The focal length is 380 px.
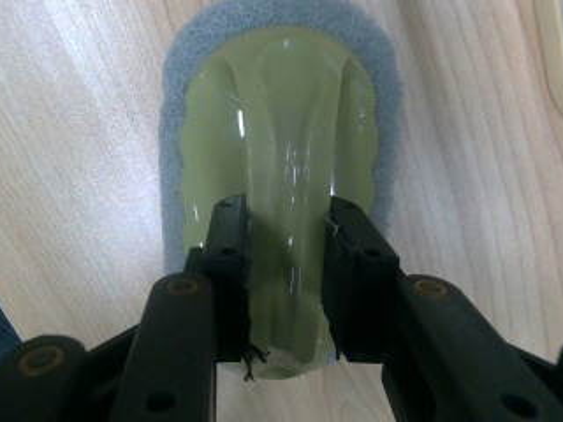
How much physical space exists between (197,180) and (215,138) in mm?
15

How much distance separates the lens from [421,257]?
0.179 metres

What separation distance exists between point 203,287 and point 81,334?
13.1cm

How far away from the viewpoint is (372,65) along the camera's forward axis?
151 millimetres

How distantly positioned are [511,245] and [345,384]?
0.102 m

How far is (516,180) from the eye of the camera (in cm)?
17.3

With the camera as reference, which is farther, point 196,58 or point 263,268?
point 196,58

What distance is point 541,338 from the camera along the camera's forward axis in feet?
0.658

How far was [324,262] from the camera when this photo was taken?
0.096 metres

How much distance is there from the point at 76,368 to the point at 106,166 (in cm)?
11.1

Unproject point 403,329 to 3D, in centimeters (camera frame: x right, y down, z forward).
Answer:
(2.2, 2.1, 7.1)

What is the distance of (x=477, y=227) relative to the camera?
17.8 cm

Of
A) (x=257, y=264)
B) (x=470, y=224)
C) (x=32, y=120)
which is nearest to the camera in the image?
(x=257, y=264)

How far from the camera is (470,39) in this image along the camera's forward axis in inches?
6.05

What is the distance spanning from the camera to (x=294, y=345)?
0.099 m

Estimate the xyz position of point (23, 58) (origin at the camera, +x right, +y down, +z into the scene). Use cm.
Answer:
(-9.6, -5.7, 13.4)

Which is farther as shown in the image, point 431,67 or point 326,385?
point 326,385

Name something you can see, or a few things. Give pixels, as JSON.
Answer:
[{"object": "clear green handle", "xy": [282, 166]}]
